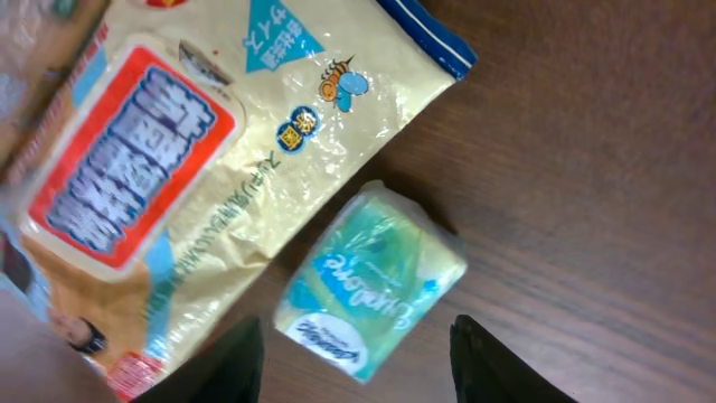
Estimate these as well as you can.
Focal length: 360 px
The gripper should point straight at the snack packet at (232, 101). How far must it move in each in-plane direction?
Left by 48 mm and up by 48 mm.
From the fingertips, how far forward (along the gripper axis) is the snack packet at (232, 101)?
71 mm.
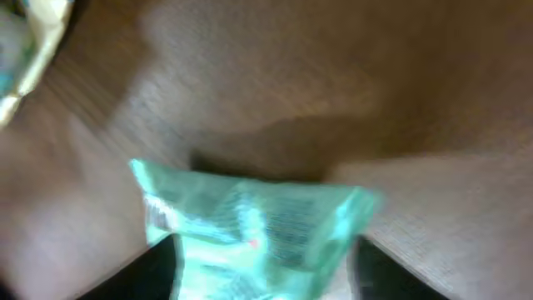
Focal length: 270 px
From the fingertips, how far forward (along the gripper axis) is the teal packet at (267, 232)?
13 mm.
